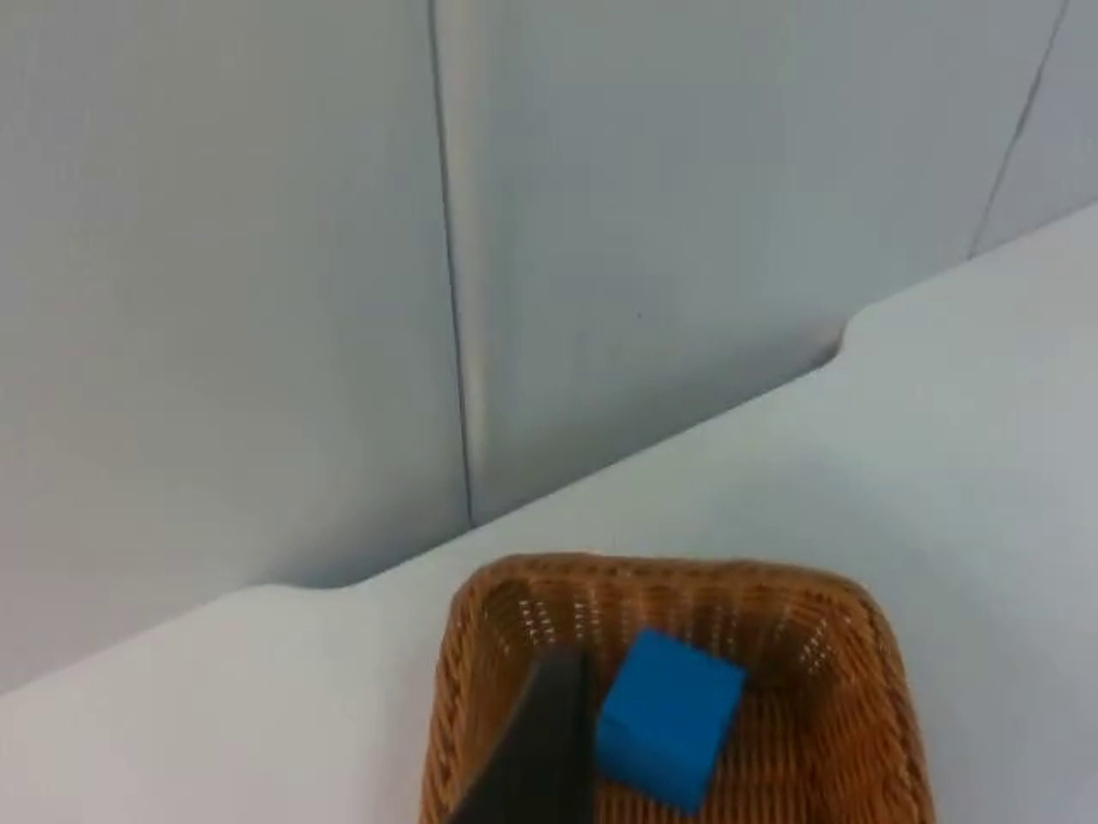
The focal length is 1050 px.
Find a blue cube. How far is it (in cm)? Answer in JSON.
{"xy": [669, 718], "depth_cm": 43.3}
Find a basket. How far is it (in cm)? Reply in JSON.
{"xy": [687, 575], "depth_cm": 48.0}
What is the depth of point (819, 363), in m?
0.722
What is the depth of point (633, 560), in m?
0.483
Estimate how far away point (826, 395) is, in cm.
64.7
